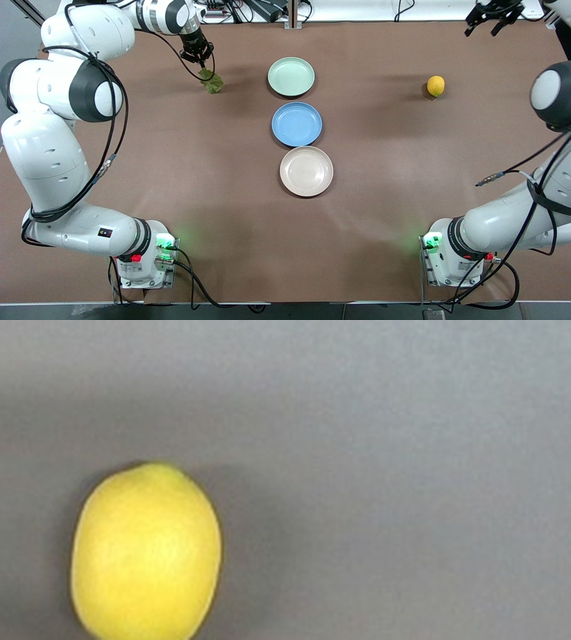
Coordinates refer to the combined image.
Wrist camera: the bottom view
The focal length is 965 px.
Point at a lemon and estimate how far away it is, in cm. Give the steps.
Pixel: (148, 562)
Endpoints: (70, 563), (221, 563)
Span in pixels = 221 - 70 = 151 px
Real span ≈ 6.1 cm
Depth = focal length × real span / span in pixels = 965 × 6.1 / 151 = 39.0 cm
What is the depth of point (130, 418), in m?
0.419
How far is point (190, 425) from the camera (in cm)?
41.8
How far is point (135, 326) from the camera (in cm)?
40.9
